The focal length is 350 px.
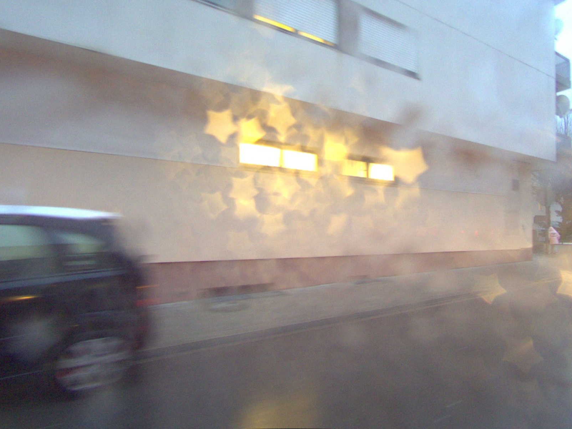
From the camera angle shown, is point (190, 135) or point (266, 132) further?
point (266, 132)

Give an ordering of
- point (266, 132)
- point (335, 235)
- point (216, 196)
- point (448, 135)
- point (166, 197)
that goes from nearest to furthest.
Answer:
1. point (166, 197)
2. point (216, 196)
3. point (266, 132)
4. point (335, 235)
5. point (448, 135)

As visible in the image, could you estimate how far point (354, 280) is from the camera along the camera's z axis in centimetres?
868

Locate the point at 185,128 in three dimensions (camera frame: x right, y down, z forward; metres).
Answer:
(-1.96, -1.61, 6.90)

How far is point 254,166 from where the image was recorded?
7.69 meters

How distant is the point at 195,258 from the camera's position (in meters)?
6.97

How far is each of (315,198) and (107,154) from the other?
4.45 meters

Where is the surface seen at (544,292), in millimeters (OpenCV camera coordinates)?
(5474, 1587, 7330)

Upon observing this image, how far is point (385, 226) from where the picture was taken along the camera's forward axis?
31.7ft

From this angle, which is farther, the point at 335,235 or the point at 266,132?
the point at 335,235

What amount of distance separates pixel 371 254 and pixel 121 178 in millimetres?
6227

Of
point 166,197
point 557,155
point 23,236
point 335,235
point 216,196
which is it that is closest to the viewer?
point 23,236

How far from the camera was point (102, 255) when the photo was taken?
10.8ft

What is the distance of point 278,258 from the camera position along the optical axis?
7898 mm

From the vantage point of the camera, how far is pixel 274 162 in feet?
26.0

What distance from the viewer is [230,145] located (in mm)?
7355

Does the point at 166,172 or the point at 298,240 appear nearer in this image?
the point at 166,172

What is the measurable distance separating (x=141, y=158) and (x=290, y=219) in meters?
3.34

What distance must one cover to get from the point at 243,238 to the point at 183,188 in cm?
156

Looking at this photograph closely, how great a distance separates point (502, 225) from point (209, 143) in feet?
36.4

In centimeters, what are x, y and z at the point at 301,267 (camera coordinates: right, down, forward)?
(38, 119, 821)

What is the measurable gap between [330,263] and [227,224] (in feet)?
9.34

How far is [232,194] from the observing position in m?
7.34
